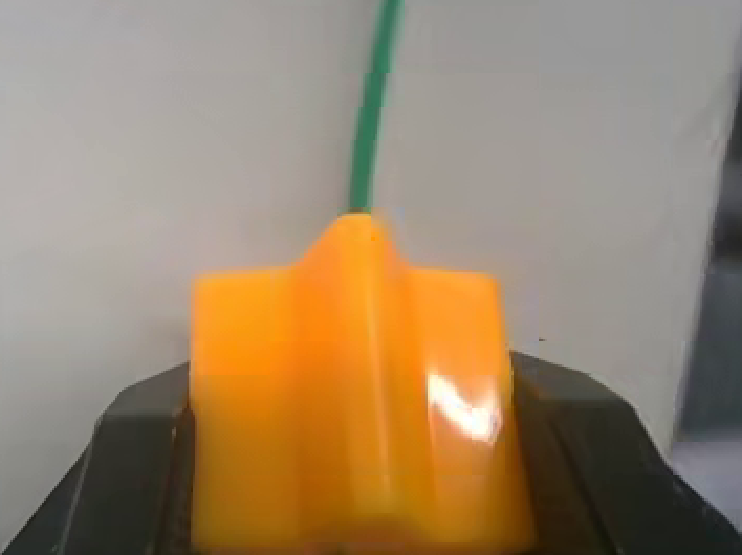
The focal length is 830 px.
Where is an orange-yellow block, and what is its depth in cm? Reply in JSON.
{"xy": [351, 369], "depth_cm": 7.7}
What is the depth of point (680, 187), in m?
0.116
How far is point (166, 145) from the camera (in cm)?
12.2
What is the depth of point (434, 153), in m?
0.118
